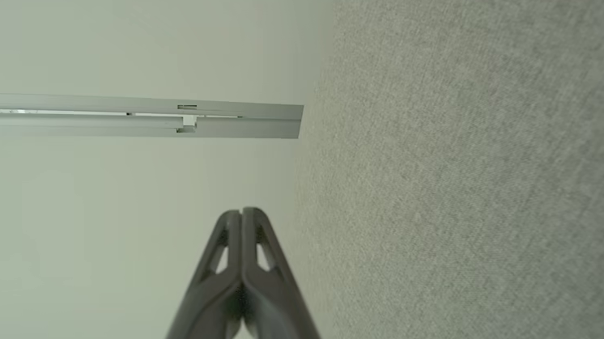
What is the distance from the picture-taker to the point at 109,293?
2.979 ft

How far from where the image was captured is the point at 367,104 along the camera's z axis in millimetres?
275

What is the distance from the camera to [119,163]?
0.741m

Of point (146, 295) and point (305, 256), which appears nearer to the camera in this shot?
point (305, 256)

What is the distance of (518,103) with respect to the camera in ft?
0.537

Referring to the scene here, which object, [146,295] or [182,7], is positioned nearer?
[182,7]

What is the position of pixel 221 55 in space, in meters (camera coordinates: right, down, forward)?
(-0.140, -0.198, 0.685)

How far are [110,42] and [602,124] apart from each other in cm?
66.7

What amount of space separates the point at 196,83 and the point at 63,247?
1.596 ft

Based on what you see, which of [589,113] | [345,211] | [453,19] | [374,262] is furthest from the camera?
[345,211]

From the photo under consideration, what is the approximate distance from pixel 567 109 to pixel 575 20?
29 millimetres

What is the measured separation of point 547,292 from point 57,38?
70.9 cm

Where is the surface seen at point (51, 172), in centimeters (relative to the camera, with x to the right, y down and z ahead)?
(-49.1, 0.5, 71.1)

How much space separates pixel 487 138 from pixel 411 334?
0.360ft

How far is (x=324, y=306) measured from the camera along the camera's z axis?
333mm

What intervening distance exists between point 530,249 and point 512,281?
15 mm

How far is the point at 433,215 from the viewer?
20.6cm

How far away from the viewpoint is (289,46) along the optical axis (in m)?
0.707

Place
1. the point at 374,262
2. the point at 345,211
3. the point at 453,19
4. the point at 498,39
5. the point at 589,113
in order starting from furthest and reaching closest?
the point at 345,211 → the point at 374,262 → the point at 453,19 → the point at 498,39 → the point at 589,113

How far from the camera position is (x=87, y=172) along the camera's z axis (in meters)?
0.731

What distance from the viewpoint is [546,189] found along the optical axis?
152 mm

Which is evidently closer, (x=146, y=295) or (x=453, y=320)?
(x=453, y=320)

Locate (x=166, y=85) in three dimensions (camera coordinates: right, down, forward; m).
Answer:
(-0.240, -0.151, 0.686)
